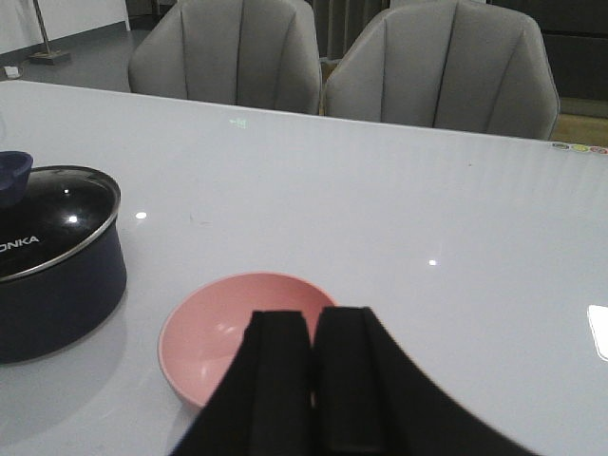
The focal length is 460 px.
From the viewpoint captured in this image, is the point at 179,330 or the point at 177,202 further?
the point at 177,202

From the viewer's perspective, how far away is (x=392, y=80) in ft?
3.363

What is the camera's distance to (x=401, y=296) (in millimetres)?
451

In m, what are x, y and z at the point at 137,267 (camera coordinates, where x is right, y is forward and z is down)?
(-0.178, 0.488, 0.051)

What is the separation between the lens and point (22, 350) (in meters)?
0.370

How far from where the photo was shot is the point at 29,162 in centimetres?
38.3

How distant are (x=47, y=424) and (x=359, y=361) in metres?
0.333

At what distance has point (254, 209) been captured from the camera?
585mm

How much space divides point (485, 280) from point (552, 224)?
0.498 ft

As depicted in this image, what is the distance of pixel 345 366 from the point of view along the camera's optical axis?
0.094m

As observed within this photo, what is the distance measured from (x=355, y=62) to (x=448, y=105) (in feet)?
0.737

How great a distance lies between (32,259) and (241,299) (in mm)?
158

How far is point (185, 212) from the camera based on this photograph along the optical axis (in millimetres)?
578

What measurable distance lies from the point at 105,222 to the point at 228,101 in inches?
32.26

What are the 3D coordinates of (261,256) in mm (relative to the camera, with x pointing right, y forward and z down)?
(-50, 502, 42)

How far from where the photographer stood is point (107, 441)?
1.071 ft

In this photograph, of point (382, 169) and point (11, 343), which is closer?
point (11, 343)

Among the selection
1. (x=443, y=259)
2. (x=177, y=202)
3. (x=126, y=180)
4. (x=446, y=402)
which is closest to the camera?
(x=446, y=402)

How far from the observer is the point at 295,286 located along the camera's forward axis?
0.389m

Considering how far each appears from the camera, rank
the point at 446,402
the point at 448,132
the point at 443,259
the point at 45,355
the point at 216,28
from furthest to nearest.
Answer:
the point at 216,28
the point at 448,132
the point at 443,259
the point at 45,355
the point at 446,402

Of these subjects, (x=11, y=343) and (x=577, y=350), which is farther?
(x=577, y=350)

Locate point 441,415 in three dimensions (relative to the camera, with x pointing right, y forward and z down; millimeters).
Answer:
(21, 74, 31)

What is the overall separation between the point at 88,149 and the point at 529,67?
2.622ft
